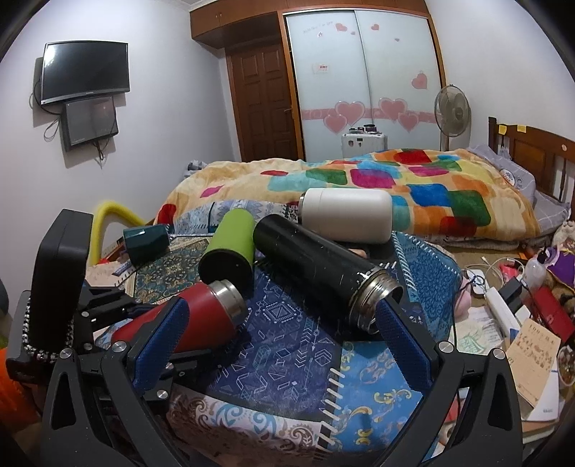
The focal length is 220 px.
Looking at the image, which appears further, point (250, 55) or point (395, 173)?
point (250, 55)

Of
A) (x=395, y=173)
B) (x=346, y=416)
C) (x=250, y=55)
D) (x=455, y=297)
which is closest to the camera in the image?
(x=346, y=416)

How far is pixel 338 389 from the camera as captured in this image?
0.14m

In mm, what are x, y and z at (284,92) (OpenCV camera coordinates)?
(40, -1772, 2286)

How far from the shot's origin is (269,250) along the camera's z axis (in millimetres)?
276

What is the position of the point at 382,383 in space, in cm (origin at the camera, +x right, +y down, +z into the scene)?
(8.1, 11.6, 13.7)

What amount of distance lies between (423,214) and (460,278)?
0.27m

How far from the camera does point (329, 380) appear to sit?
5.93 inches

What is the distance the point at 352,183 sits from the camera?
70.1cm

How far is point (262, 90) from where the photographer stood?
7.659 ft

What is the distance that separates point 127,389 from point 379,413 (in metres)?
0.16

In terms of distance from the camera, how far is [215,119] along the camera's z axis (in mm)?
2320

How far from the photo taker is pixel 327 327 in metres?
0.20

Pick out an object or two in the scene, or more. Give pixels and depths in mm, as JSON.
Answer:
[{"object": "red cup", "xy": [201, 316], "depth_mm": 164}, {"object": "colourful blanket", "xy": [395, 180], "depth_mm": 707}]

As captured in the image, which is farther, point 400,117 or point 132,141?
point 400,117

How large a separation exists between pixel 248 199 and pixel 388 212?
43.0 cm

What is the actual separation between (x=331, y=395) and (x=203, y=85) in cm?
277.7

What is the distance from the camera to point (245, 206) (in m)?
0.61
